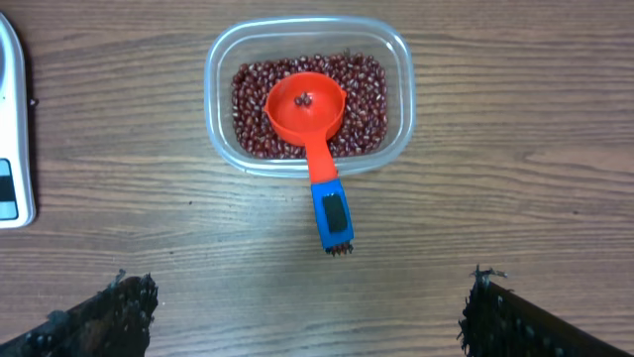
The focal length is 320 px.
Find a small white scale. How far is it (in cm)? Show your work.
Position in the image: (16, 192)
Opposite edges: (17, 40), (17, 227)
Apparent span = 227 − 40 = 187 px
Actual span ≈ 16.9 cm
Depth = focal length × actual span ÷ apparent span = 320 × 16.9 ÷ 187 = 28.9 cm
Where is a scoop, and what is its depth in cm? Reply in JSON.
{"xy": [307, 124], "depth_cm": 27.0}
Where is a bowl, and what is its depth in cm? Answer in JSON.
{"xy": [261, 40], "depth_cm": 25.4}
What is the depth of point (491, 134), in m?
0.32
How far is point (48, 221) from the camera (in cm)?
30.3
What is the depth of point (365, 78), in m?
0.28
